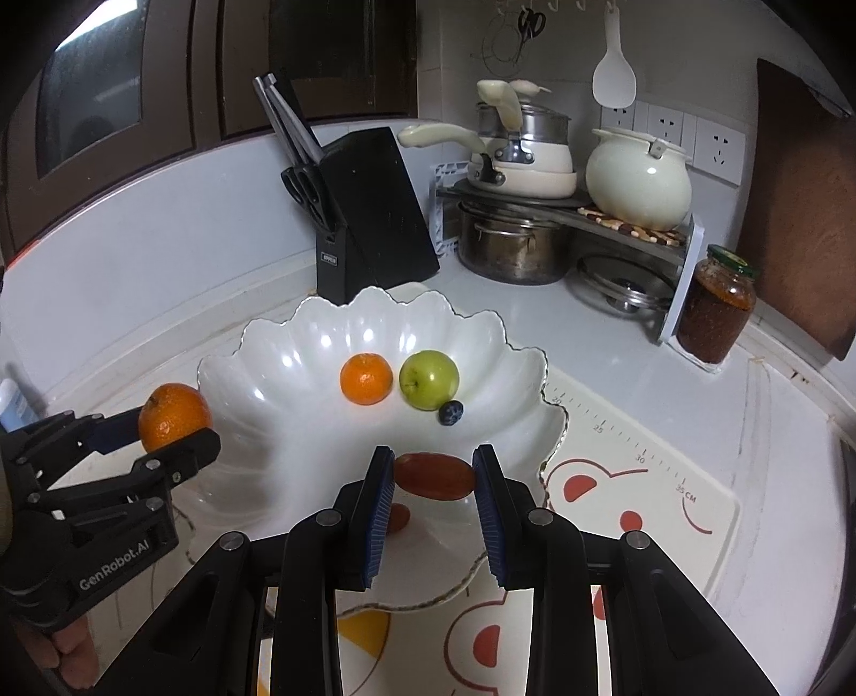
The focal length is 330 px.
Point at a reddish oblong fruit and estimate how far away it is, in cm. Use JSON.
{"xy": [435, 475], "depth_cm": 11.1}
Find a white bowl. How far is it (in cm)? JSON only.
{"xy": [257, 370], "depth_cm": 27.6}
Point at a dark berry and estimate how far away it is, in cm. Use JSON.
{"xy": [451, 413], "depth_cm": 25.6}
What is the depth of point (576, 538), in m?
0.065
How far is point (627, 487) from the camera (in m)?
0.220
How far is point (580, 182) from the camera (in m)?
0.423
